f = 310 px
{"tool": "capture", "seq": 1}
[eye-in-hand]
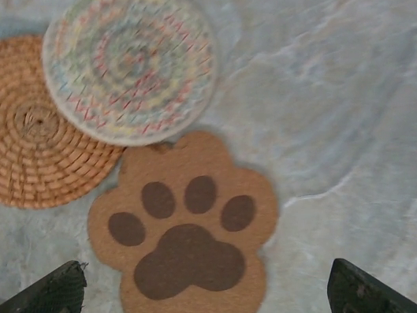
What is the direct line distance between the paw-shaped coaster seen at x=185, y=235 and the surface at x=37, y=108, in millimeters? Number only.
119
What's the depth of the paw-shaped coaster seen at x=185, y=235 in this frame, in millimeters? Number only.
190
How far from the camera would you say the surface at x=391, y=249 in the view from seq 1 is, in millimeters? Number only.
196
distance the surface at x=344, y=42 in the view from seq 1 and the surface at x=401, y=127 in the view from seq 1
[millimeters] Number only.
68
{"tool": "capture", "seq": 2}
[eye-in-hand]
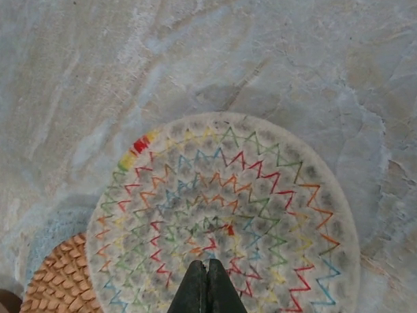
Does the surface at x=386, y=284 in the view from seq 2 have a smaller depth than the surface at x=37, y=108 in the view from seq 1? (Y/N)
Y
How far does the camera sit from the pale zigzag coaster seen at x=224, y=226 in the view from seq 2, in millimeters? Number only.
113
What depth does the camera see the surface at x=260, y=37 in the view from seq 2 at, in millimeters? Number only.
121
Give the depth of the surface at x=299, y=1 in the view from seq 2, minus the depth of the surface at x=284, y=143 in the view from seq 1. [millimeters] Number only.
-88
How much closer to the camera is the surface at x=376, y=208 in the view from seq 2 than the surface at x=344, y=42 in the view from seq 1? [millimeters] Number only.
112
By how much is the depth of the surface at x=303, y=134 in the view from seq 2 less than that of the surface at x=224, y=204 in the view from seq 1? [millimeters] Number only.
81
